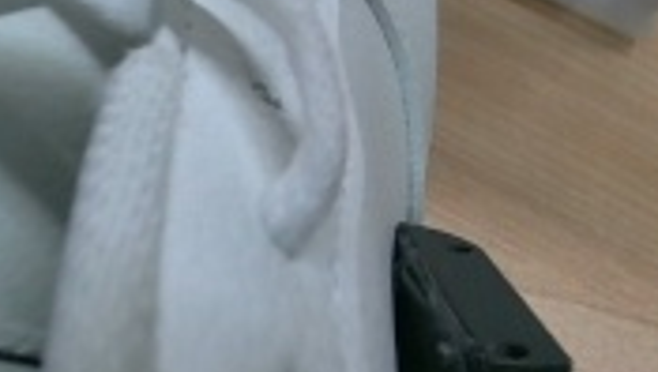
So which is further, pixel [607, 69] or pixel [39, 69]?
pixel [607, 69]
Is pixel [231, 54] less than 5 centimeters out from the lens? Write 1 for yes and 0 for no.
0
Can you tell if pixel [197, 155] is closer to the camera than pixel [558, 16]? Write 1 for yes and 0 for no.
1
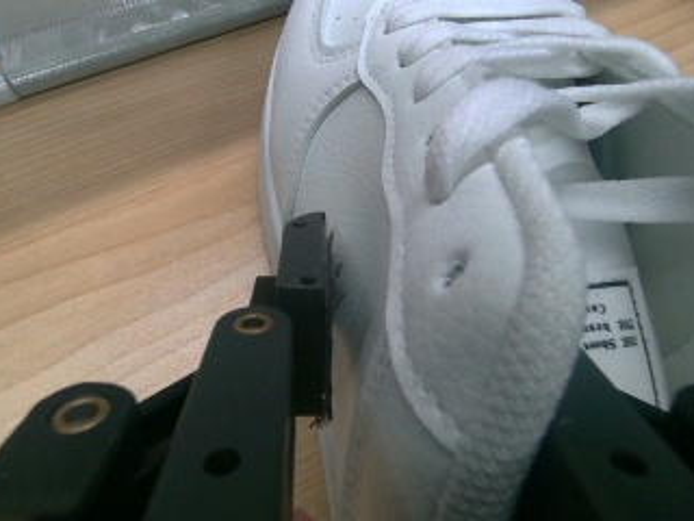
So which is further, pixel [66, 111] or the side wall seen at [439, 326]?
pixel [66, 111]
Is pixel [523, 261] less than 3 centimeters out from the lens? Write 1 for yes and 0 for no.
0
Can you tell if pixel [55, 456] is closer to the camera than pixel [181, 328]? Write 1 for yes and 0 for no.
1
